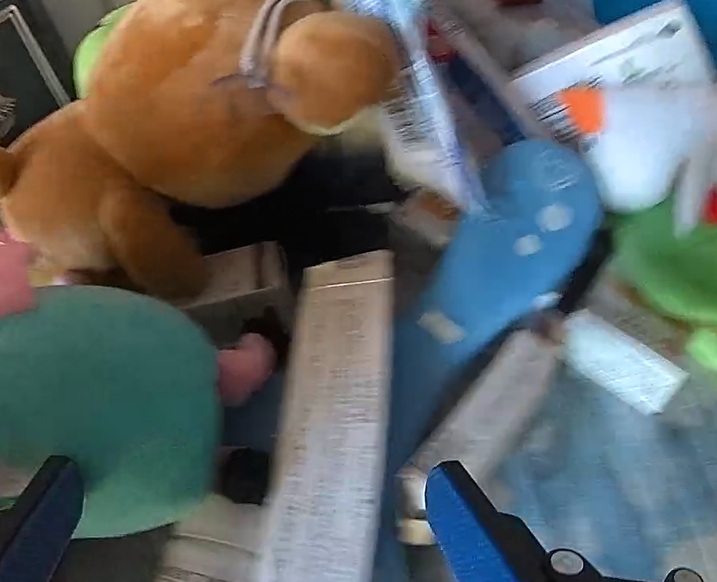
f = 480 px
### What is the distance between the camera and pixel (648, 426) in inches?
around 6.4 in

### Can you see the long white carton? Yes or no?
yes

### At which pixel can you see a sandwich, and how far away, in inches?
I don't see any sandwich in this image.

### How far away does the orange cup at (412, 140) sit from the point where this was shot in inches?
This photo doesn't show any orange cup.

